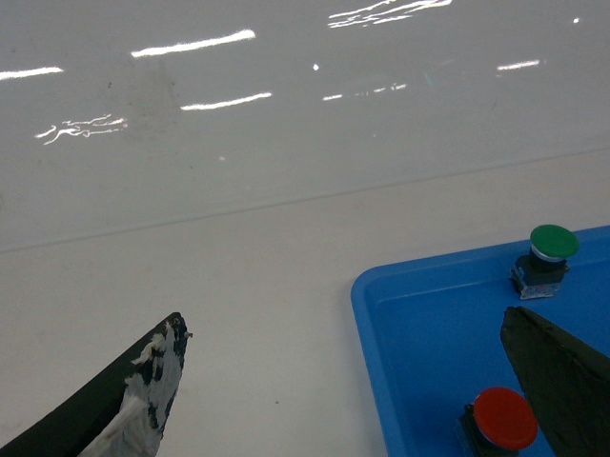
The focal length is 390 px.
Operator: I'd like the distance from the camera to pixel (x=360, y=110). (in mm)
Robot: ~501 mm.
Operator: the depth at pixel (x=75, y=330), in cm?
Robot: ~42.3 cm.
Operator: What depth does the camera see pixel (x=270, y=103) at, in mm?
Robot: ~488 mm.
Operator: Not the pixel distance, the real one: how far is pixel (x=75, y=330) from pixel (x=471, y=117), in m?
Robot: ~0.556 m.
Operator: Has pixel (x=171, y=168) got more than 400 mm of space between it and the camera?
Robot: Yes.
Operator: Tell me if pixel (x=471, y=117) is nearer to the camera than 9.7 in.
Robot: No.
